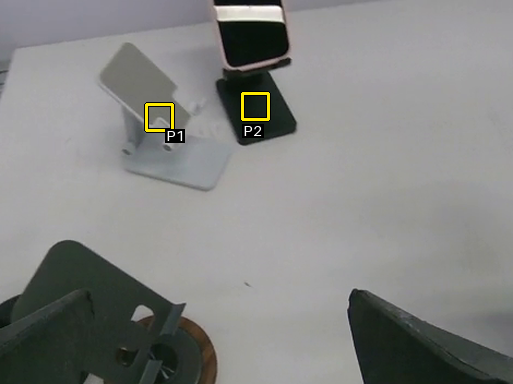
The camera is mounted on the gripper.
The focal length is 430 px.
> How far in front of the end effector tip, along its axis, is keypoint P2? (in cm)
36.4
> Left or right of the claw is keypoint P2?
right
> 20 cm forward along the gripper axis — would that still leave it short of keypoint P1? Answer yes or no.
Yes.
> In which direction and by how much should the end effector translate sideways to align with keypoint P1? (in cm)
6.1 to the left
